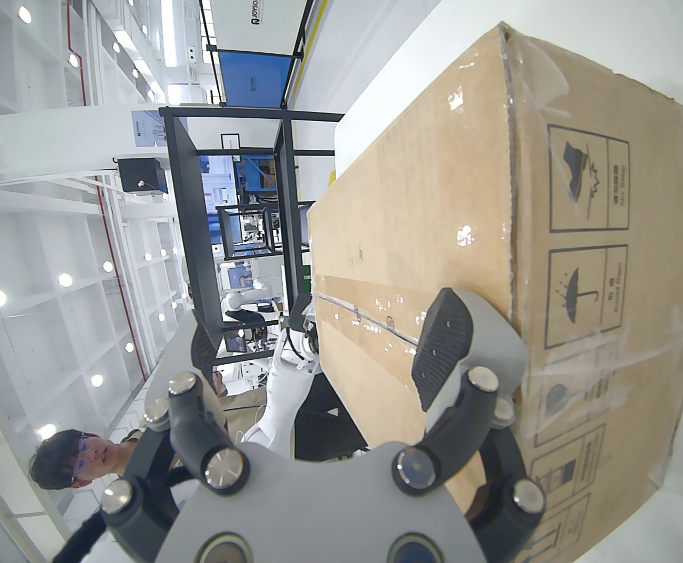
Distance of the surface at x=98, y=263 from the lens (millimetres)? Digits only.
4044
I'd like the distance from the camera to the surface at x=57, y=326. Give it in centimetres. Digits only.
316.7
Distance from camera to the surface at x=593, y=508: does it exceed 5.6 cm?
yes
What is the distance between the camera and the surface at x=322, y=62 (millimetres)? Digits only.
2463
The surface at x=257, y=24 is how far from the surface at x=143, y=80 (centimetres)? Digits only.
306.0
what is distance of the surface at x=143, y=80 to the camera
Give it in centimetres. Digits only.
402.7
